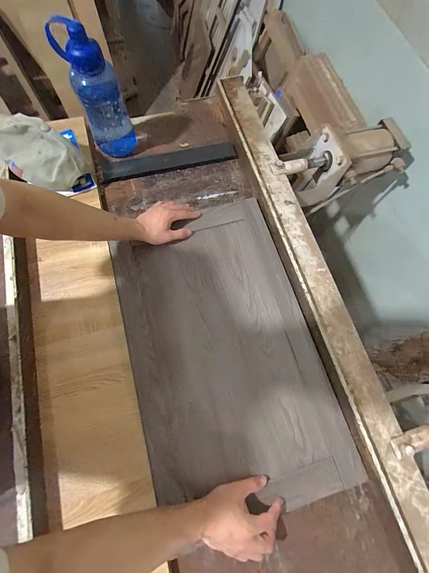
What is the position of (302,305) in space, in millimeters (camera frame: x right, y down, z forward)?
(196, 42, 567)

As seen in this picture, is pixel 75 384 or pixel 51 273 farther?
pixel 51 273

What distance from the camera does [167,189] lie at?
678 mm

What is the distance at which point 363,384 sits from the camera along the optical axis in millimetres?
526

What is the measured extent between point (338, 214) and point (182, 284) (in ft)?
2.85

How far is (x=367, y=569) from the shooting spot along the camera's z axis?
0.46m

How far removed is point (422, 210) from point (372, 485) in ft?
2.80

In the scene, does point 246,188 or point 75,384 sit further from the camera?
point 246,188

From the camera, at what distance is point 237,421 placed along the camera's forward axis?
51.0 centimetres

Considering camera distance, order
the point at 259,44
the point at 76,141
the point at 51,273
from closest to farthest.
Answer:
the point at 51,273 < the point at 76,141 < the point at 259,44

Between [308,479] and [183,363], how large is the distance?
0.32 m

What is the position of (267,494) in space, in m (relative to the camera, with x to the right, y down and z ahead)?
(0.098, 0.387, 0.475)

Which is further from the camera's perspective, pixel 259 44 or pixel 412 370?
pixel 259 44

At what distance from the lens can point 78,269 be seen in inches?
22.63

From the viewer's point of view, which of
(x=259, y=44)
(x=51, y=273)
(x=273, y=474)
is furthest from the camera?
(x=259, y=44)

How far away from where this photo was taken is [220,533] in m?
0.41

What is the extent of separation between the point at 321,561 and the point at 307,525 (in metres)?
0.06

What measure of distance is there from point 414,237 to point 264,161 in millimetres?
648

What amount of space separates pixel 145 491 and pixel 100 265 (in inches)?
17.93

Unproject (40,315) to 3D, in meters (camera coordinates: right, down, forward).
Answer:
(-0.369, 0.061, 0.540)

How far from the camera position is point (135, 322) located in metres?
0.56

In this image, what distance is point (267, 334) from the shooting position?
1.888 feet

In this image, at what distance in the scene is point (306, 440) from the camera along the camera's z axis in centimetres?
50.5
